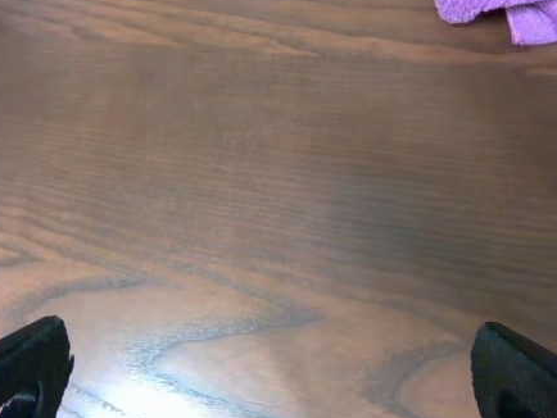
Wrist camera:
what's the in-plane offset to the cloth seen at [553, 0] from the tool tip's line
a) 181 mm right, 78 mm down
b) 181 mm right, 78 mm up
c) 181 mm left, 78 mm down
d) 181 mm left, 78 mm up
b) 181 mm right, 78 mm up
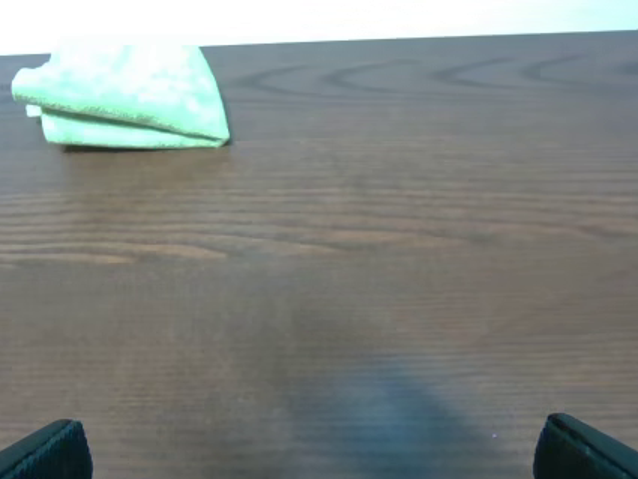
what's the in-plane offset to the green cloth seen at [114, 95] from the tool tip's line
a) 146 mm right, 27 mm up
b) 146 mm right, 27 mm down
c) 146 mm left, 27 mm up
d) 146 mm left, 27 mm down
c) 146 mm left, 27 mm up
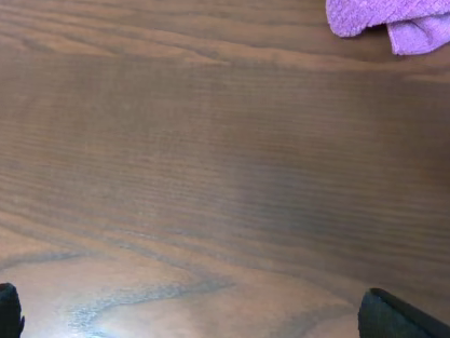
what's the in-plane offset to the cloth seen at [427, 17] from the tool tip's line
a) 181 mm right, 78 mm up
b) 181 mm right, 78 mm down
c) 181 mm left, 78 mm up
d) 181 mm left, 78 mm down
a) 181 mm right, 78 mm up
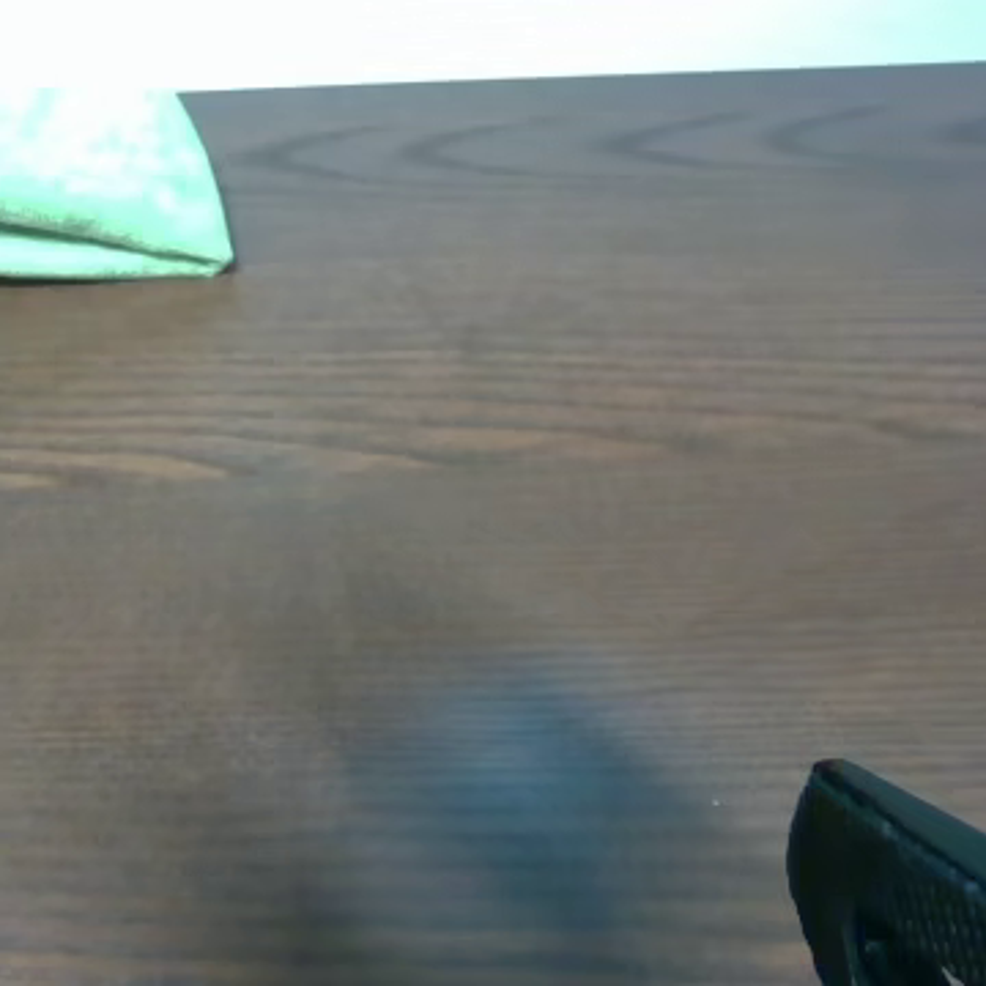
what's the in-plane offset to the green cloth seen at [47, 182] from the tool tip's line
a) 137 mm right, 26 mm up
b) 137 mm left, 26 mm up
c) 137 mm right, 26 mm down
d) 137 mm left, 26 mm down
b) 137 mm left, 26 mm up
